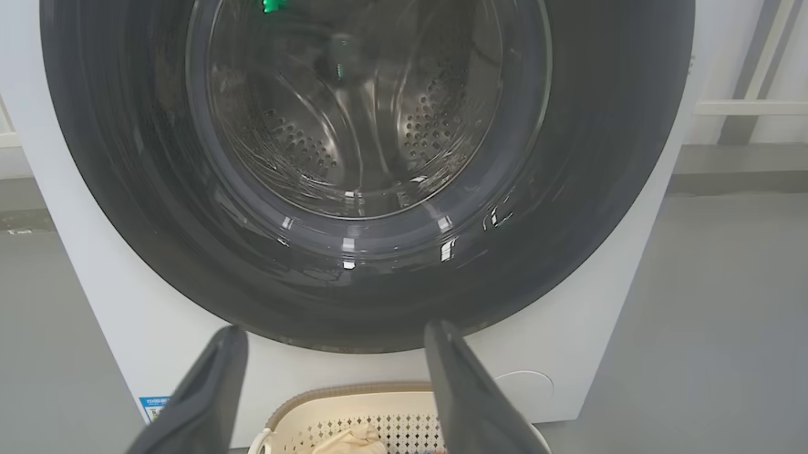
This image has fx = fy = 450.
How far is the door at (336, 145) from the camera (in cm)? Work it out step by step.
True span ≈ 46.0 cm
Edge pixels: (67, 145), (661, 145)
Span in the image = 661 - 67 = 594 px
Distance from the camera = focal length · true span / span in the image = 450 · 46.0 / 594 = 34.8 cm
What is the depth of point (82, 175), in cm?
35.5
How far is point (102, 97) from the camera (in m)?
0.329
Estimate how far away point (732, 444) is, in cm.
58.1
